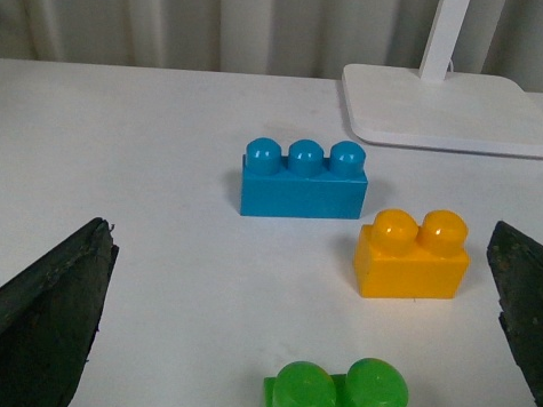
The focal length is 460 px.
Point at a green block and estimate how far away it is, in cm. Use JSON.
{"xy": [372, 391], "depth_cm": 19.6}
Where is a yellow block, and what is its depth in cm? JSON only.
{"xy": [405, 260], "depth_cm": 28.3}
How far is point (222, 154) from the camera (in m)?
0.432
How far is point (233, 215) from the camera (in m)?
0.363
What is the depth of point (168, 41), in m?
0.620
